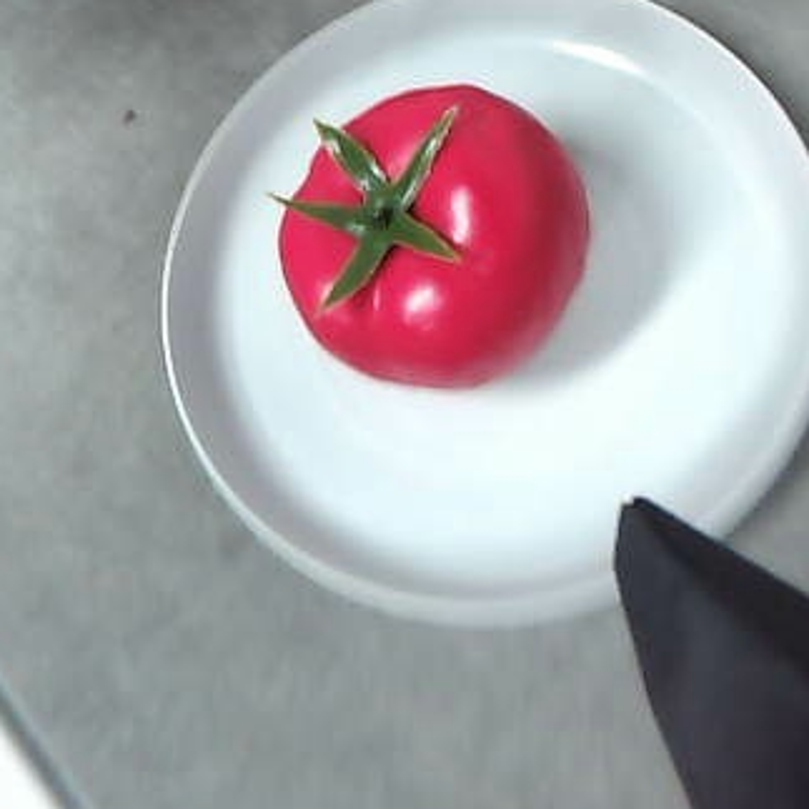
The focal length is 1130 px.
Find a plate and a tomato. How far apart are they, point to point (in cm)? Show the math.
Plate: pixel (439, 507), depth ~ 31.2 cm
Tomato: pixel (434, 226), depth ~ 28.6 cm
Difference in the image plane ~ 7.7 cm
Depth difference = 31.2 - 28.6 = 2.6 cm
Distance = sqrt(difference in the image plane**2 + depth difference**2) = sqrt(7.7**2 + 2.6**2) = 8.1 cm
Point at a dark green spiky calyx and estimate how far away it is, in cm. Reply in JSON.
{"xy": [379, 221], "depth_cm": 29.0}
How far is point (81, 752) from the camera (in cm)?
32.7
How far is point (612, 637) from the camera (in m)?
0.289
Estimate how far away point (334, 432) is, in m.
0.329
